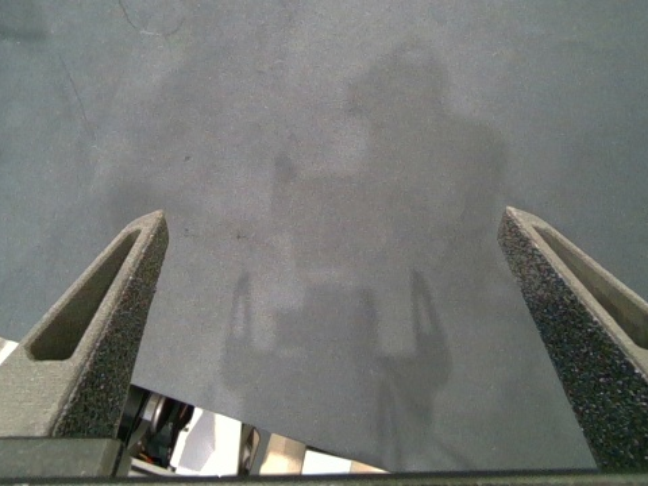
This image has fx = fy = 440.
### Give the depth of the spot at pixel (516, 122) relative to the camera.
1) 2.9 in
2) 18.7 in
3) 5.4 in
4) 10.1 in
4

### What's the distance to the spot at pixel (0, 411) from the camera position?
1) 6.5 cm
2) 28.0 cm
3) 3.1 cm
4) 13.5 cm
1

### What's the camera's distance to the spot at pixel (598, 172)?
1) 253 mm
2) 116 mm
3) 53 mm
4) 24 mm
1

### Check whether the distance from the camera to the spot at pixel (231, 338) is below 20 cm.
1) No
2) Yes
1

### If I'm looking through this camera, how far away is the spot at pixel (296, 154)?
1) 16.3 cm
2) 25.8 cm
2

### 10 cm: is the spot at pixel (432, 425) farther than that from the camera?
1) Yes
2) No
1

